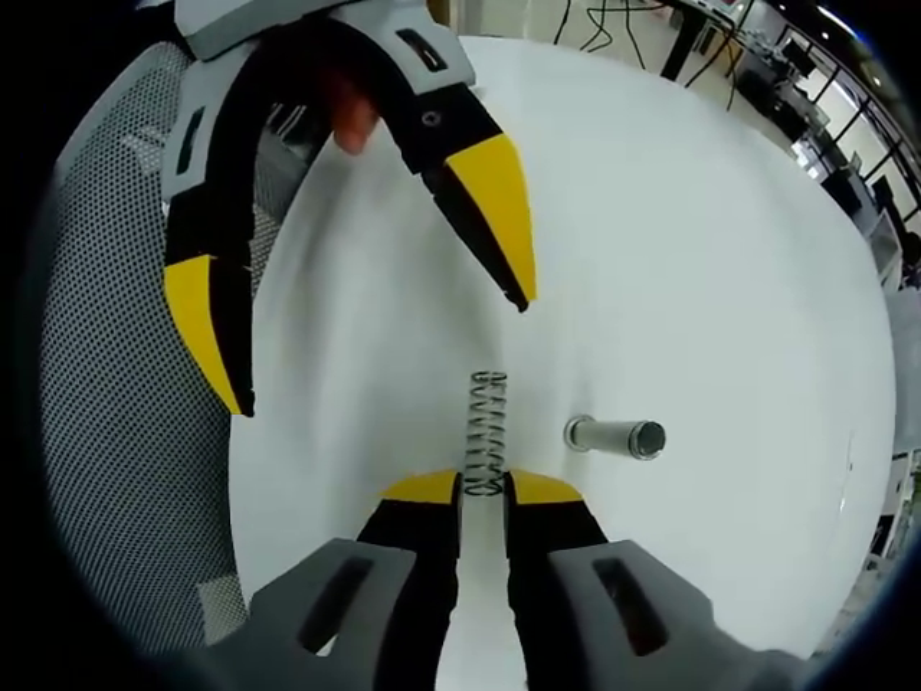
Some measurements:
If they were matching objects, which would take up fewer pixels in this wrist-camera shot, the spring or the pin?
the spring

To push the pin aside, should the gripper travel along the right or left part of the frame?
right

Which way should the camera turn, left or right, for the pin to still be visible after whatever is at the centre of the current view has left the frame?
right

